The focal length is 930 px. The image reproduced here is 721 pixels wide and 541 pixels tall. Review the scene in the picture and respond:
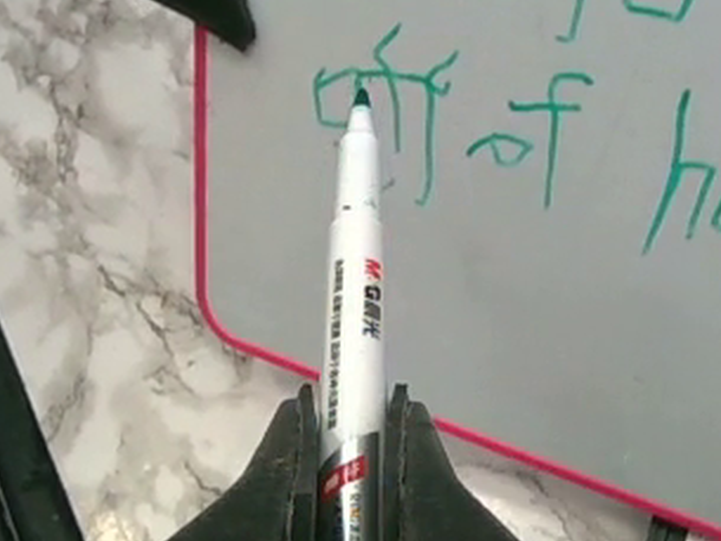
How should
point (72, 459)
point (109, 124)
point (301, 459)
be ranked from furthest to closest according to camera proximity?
point (109, 124) > point (72, 459) > point (301, 459)

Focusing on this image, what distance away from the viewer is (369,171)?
0.164 metres

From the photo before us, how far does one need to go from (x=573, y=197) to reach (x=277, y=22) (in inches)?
5.43

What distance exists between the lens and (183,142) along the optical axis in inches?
24.07

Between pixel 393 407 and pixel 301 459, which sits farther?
pixel 393 407

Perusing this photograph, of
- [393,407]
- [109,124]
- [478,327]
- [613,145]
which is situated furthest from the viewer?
[109,124]

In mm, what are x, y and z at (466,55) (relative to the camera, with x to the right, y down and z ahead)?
(39, -77, 336)

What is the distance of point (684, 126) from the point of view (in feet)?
0.990

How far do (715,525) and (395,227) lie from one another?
0.578ft

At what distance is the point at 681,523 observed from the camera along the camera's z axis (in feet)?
1.212

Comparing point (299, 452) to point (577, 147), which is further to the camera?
point (577, 147)

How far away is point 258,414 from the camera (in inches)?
18.83

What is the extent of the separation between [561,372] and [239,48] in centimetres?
18.6

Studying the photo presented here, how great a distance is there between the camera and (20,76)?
0.688 m

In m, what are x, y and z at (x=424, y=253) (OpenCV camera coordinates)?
(0.027, -0.007, 0.385)

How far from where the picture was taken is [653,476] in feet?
1.202

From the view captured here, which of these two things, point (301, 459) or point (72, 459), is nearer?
point (301, 459)

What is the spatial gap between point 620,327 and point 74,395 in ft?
1.005

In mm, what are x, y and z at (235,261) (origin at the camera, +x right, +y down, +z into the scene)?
(-58, -4, 440)

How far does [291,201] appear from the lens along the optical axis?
1.341ft

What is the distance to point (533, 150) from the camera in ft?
1.106

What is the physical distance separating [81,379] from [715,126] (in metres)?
0.363

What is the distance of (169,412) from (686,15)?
32.7 cm
